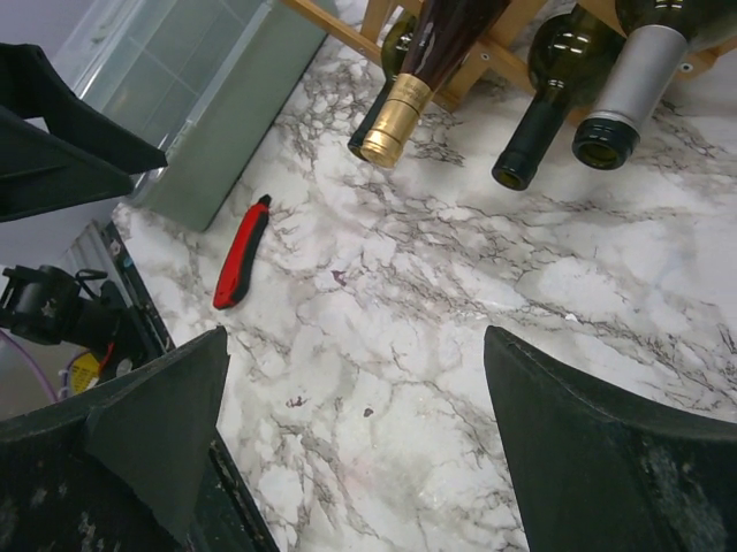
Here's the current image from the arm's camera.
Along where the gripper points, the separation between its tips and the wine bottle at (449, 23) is 0.264 metres.
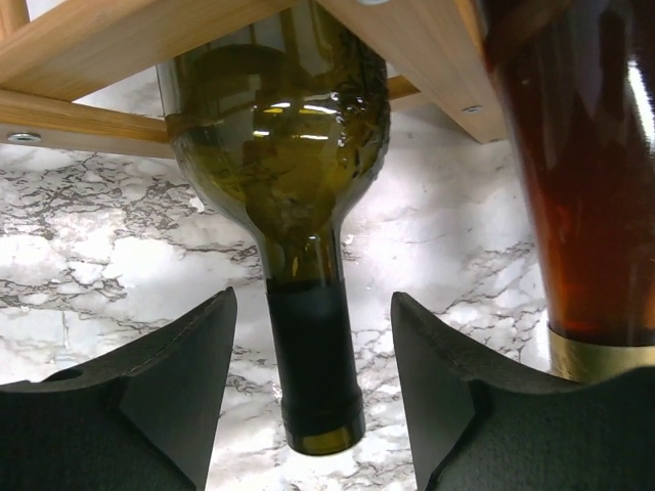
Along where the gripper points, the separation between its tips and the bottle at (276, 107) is 0.019 metres.
